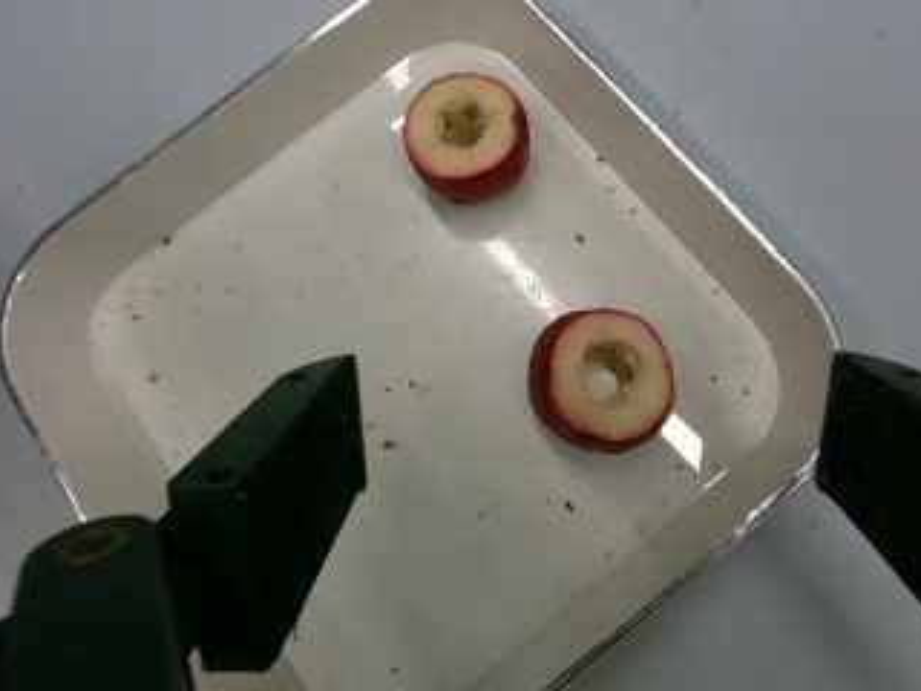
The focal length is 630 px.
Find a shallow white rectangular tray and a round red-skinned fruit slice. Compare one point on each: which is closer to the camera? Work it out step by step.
Shallow white rectangular tray: at (266, 254), depth: about 15.9 cm
Round red-skinned fruit slice: at (625, 381), depth: about 13.5 cm
Depths: 13.5 < 15.9
Answer: round red-skinned fruit slice
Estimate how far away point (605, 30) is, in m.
0.168
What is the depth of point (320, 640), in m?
0.138
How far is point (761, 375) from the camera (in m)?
0.142
